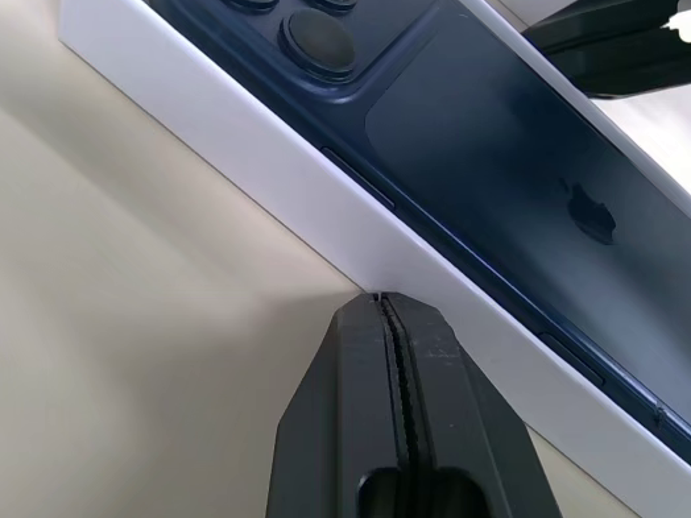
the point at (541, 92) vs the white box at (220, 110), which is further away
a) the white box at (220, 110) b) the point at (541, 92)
b) the point at (541, 92)
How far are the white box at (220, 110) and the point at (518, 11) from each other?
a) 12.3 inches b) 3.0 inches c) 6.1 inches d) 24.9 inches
c) 6.1 inches
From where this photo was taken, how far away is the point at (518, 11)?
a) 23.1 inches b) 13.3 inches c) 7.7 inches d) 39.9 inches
c) 7.7 inches
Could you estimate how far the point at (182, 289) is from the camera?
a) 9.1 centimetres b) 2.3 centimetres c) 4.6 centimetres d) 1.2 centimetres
a) 9.1 centimetres
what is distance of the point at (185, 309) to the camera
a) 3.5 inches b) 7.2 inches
a) 3.5 inches
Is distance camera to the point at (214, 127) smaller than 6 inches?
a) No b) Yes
b) Yes
